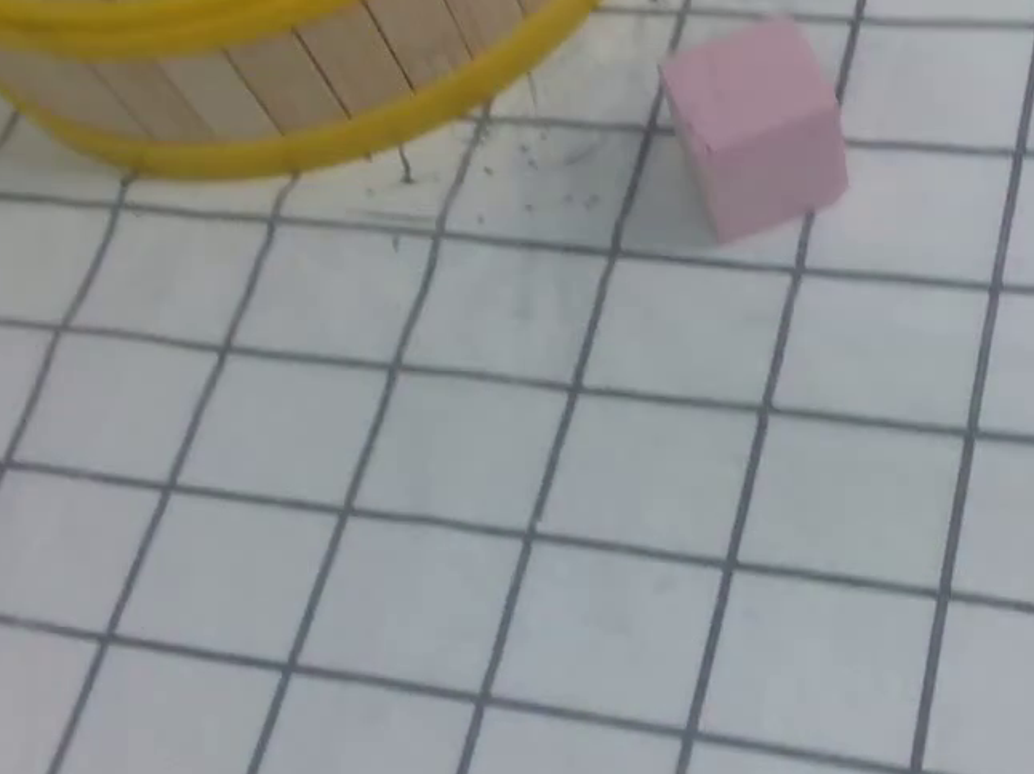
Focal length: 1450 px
As far as I can tell, the pink cube located at (756,128) is 13 inches from the camera.
